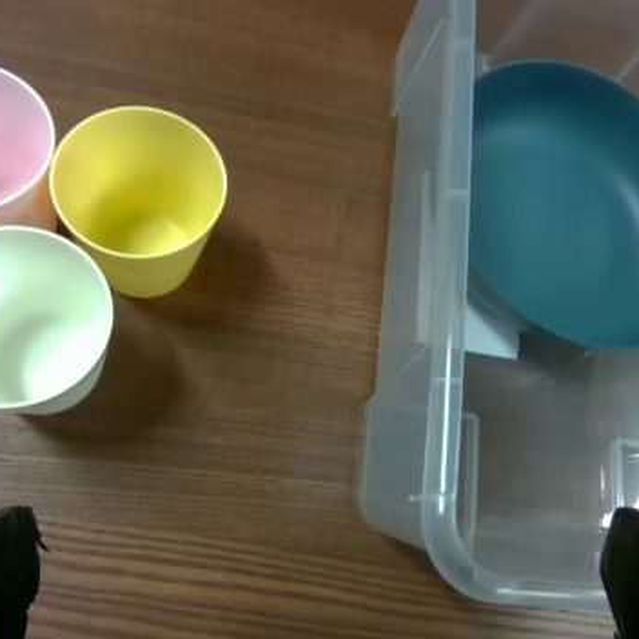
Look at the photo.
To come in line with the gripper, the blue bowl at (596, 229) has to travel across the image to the left.
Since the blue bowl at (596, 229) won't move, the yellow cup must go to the right in the image to meet it.
